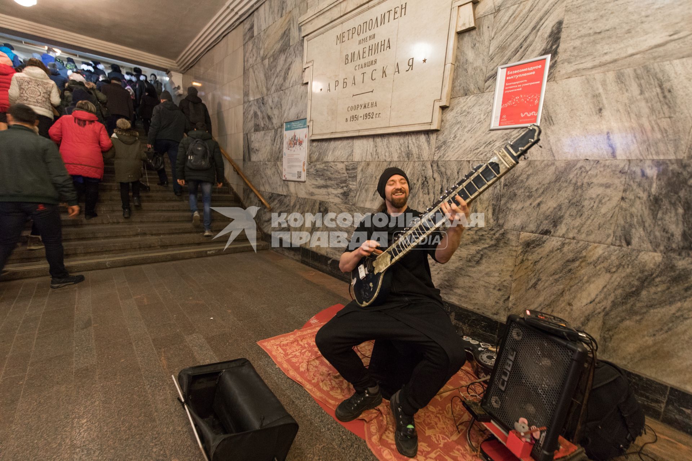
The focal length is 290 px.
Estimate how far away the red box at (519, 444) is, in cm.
133.6
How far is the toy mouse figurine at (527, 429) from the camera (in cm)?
135.4
